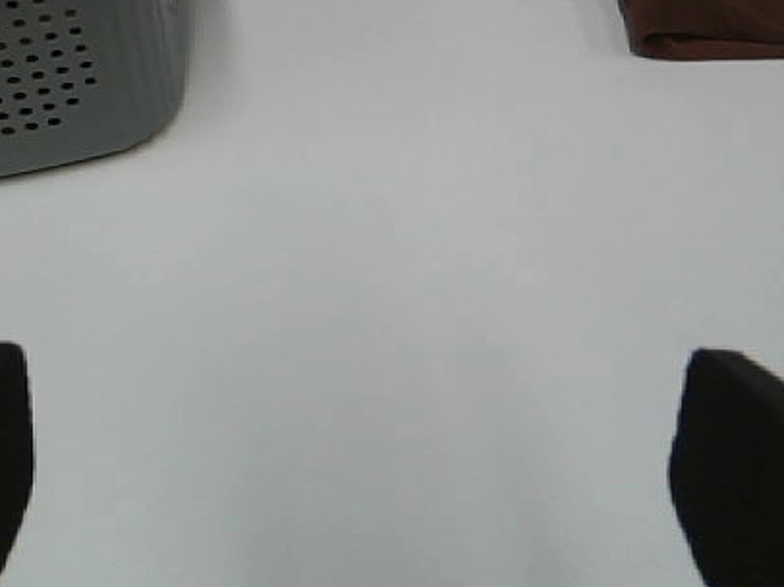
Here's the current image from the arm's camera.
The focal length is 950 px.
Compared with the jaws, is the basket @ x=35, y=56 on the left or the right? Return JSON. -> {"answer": "left"}
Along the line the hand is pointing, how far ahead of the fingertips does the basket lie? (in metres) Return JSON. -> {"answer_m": 0.308}
